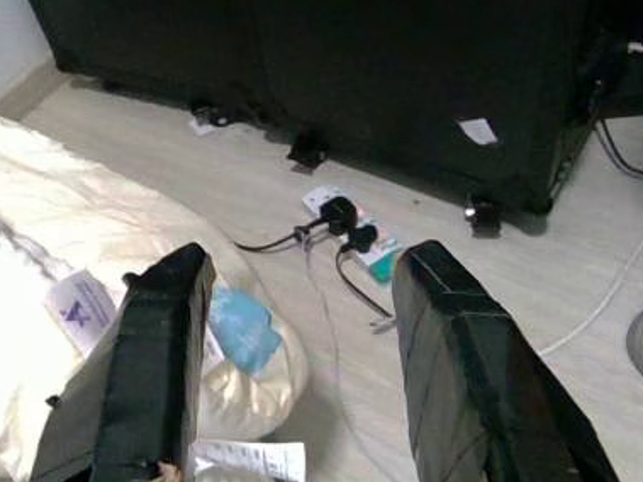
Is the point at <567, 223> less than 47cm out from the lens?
no
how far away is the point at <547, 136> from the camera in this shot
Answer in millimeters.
approx. 835mm
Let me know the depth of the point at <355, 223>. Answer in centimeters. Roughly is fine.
approx. 102cm
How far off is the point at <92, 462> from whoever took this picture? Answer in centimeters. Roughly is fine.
approx. 6cm
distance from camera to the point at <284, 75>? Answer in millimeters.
approx. 975mm
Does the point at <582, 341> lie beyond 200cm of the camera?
no
